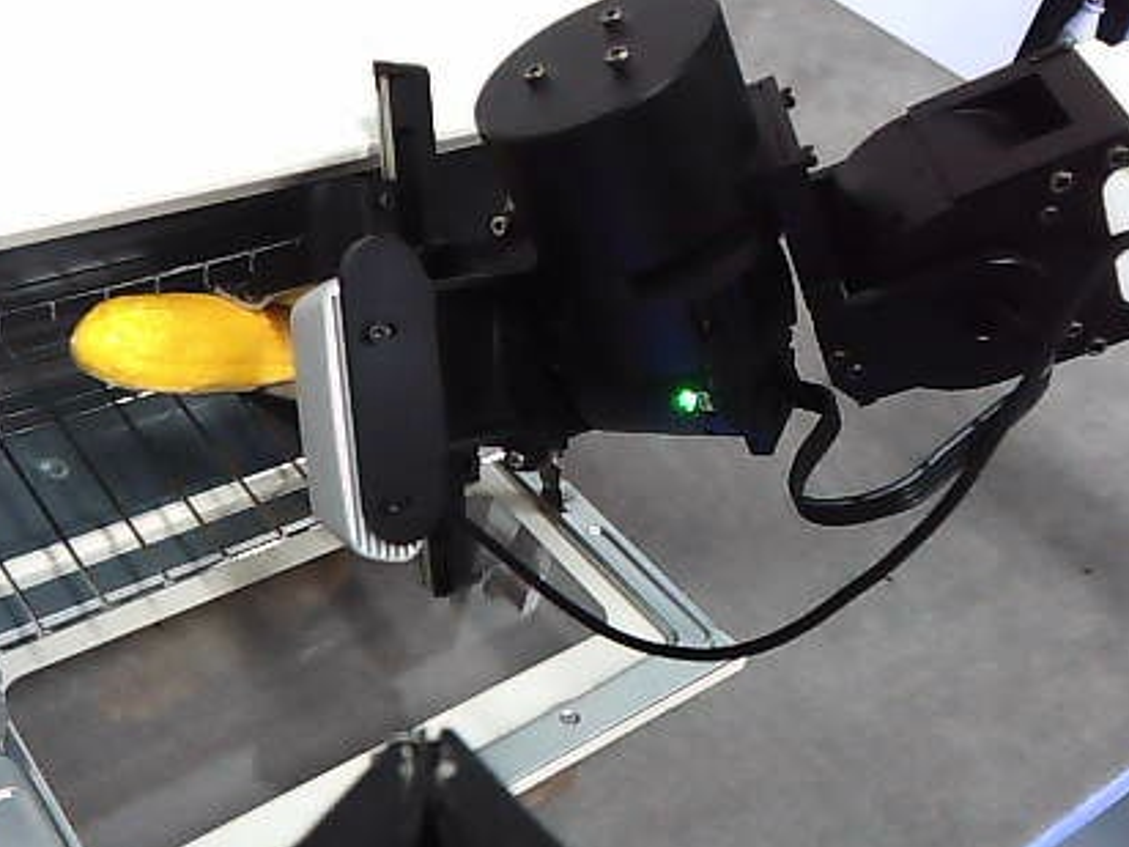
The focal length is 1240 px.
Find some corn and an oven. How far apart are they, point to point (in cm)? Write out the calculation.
Corn: pixel (182, 344), depth ≈ 37.2 cm
Oven: pixel (78, 53), depth ≈ 40.7 cm
Offset in the image plane ≈ 10.7 cm
Depth offset = 40.7 − 37.2 = 3.5 cm
Straight-line distance = √(offset in the image plane² + depth offset²) = √(10.7² + 3.5²) = 11.3 cm
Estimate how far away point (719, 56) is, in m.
0.282
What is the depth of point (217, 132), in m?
0.388
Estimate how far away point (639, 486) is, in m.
0.610
